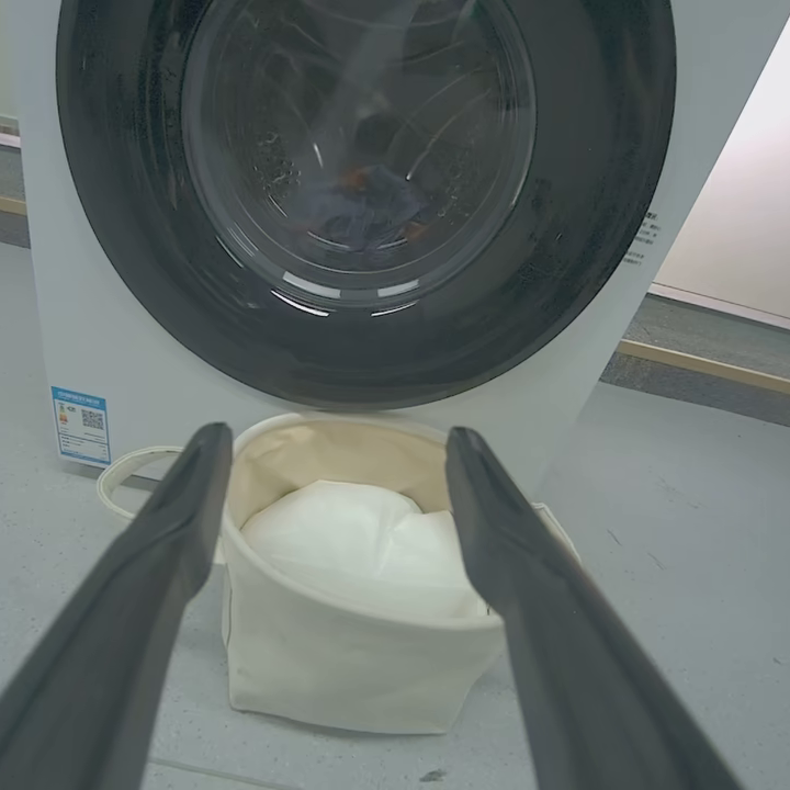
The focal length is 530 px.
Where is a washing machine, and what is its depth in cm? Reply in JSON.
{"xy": [263, 286], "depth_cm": 51.8}
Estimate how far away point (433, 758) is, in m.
0.50
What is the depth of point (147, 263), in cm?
48.5
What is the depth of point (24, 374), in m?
0.85
